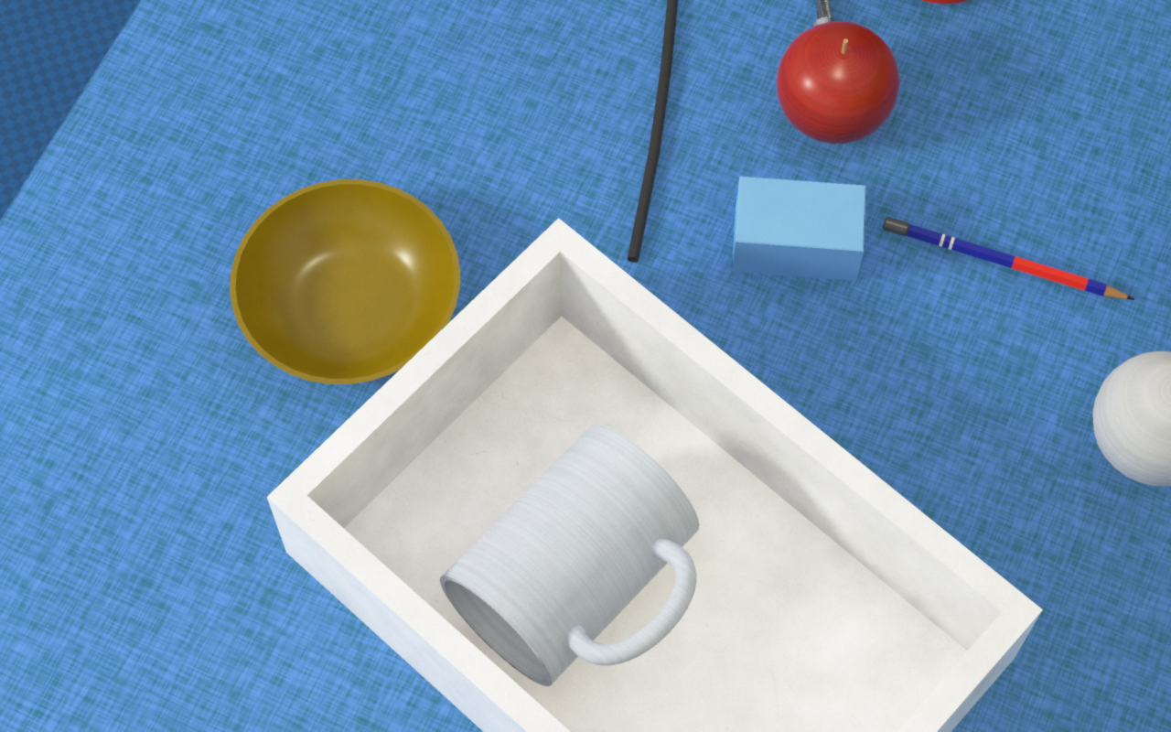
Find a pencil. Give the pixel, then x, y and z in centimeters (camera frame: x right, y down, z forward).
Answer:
(1002,258), at (21.8, -5.6, 116.4)

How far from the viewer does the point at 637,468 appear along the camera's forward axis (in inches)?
40.95

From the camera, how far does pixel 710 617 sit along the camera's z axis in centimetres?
108.5

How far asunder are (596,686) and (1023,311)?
0.990ft

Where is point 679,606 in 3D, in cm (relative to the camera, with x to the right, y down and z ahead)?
(4.3, 11.0, 101.5)

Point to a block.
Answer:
(799, 228)

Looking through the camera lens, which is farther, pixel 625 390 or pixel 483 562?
pixel 625 390

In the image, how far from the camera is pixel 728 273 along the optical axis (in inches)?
45.98

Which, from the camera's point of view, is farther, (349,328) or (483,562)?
(349,328)

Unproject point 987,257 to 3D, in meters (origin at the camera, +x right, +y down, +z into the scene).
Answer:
(0.211, -0.057, 1.166)

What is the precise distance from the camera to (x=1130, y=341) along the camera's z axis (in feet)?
3.78

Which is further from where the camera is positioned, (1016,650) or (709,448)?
(709,448)

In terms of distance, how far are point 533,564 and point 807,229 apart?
24.3 centimetres

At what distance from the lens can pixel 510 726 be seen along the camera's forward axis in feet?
3.31

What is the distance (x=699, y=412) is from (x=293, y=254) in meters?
0.23

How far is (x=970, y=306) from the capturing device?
1160 mm

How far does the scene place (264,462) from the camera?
1123 millimetres

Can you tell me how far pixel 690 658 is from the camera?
1077mm

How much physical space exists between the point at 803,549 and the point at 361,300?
263 millimetres
